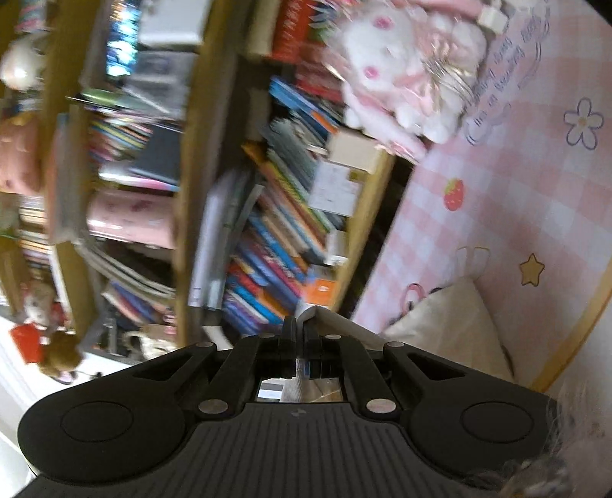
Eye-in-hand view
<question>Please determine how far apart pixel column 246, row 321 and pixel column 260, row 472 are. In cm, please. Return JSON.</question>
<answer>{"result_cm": 57.8}</answer>
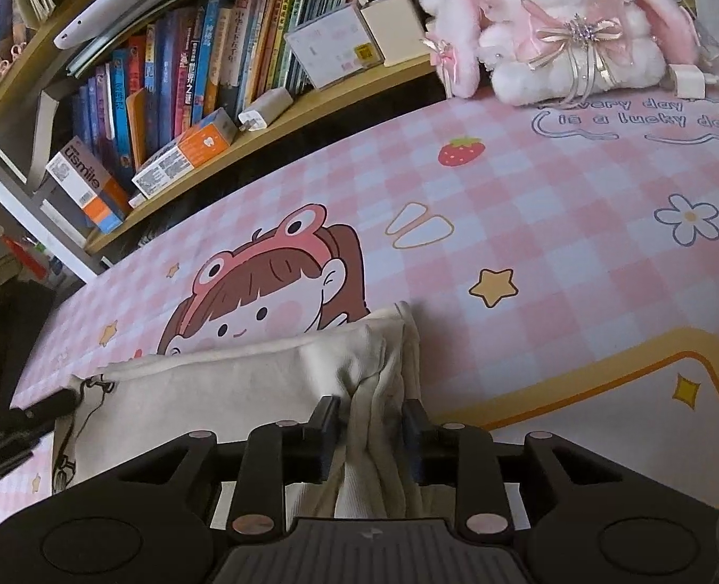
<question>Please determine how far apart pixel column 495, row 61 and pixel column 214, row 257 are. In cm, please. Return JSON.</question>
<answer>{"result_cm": 30.8}</answer>
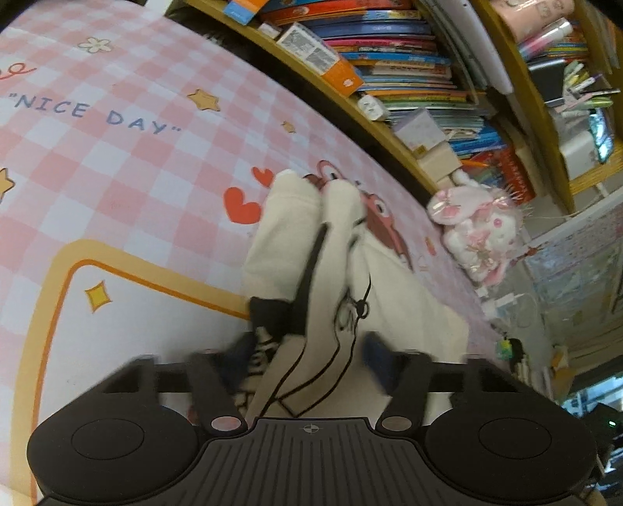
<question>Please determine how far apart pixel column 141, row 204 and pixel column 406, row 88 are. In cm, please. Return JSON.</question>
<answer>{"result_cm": 47.1}</answer>
